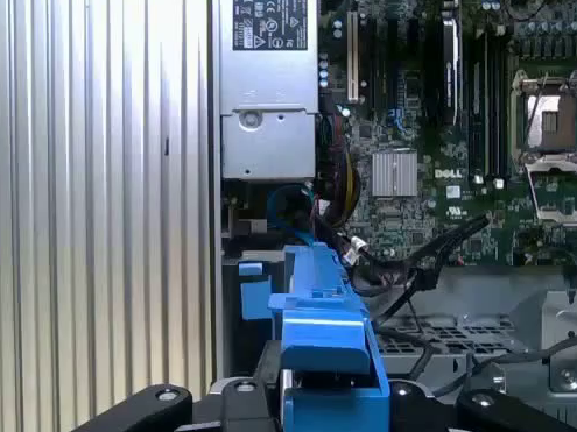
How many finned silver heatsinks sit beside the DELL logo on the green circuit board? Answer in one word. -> One
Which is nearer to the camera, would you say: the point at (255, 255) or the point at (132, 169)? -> The point at (255, 255)
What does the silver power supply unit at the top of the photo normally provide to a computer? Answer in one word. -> Electricity
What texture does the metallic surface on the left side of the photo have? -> It has vertical ridges running along it.
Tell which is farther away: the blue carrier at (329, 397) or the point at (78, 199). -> The point at (78, 199)
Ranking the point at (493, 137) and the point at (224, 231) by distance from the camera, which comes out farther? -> The point at (493, 137)
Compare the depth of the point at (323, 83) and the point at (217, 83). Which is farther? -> The point at (323, 83)
